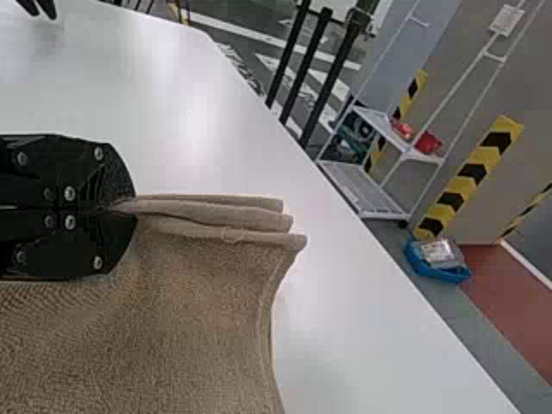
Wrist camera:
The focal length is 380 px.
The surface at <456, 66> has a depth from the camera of 211.2 cm.
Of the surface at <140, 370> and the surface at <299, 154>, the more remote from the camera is the surface at <299, 154>.
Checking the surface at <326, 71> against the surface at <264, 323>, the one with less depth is the surface at <264, 323>.
